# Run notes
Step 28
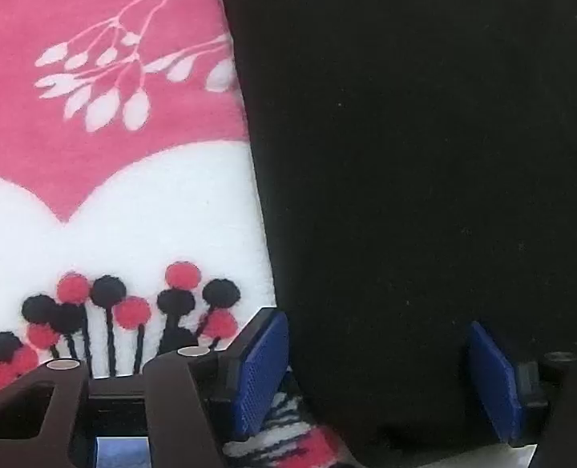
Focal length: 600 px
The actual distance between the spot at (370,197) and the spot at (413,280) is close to 3.3 cm.
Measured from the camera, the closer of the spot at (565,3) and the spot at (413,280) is the spot at (413,280).
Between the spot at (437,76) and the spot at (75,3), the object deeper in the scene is the spot at (75,3).
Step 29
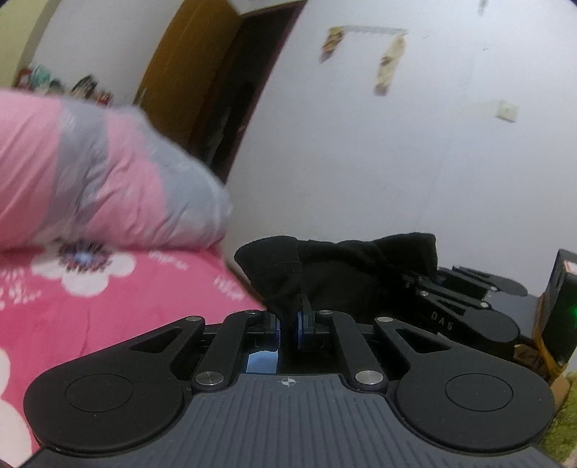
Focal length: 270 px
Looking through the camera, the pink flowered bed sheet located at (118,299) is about 39.1 cm away.
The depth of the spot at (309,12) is 140.1 cm.
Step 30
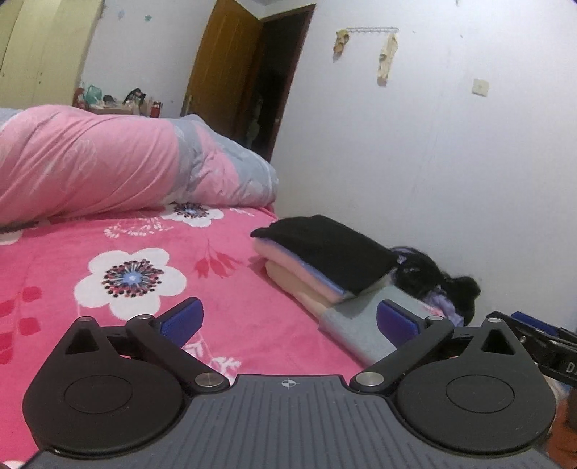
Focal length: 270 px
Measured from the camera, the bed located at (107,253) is 53.3 cm away.
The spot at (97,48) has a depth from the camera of 143.7 cm.
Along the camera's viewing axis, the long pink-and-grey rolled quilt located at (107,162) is 56.8 cm out.
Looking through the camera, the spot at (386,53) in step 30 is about 129.5 cm away.
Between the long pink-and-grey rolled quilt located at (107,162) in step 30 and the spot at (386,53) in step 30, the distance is 156.0 cm.
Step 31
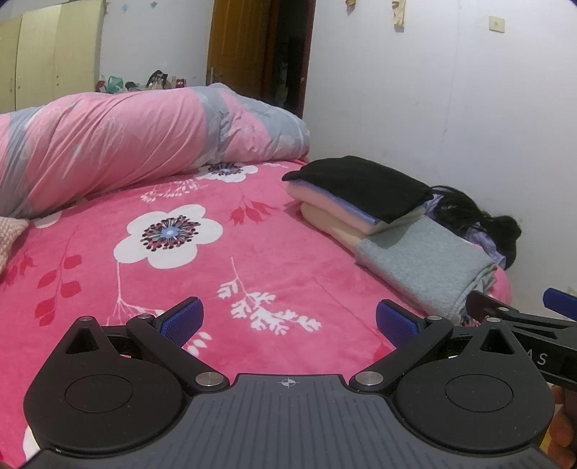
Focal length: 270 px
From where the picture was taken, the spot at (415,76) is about 117.8 cm away.
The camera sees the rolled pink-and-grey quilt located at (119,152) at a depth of 59.6 cm.
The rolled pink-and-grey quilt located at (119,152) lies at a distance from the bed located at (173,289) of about 45.1 cm.
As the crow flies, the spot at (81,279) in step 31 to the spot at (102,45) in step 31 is 233.0 cm.
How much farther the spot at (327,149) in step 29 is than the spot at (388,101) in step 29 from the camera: 20.4 cm.
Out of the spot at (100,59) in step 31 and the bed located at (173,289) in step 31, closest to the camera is the bed located at (173,289) in step 31.
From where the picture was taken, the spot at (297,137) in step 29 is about 142.2 cm away.
